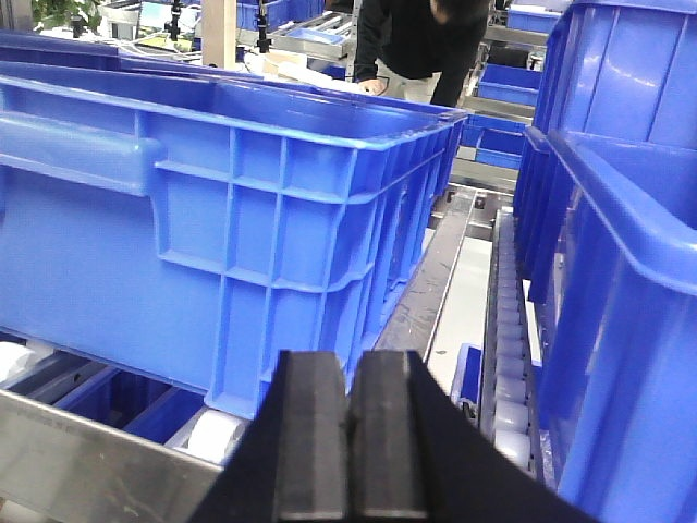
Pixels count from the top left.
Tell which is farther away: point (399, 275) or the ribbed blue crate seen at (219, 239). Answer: point (399, 275)
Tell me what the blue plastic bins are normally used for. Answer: Storing and carrying items.
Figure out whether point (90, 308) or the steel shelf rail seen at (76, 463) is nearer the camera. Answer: the steel shelf rail seen at (76, 463)
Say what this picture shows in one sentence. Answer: Large blue plastic bins sit on metal-framed roller tracks, with dark gripper jaws at the bottom edge and a person in dark clothing in the background.
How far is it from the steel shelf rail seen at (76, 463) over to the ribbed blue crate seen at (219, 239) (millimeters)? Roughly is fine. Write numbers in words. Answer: one hundred twenty-seven millimetres
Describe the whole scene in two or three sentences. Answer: Big blue plastic bins stand on the left and right, with a strip of metal rail and pale rollers running between them. The dark jaws of a gripper reach in from the bottom of the view. Behind the bins, part of a person in dark clothing can be seen near metal racking that holds more blue containers.
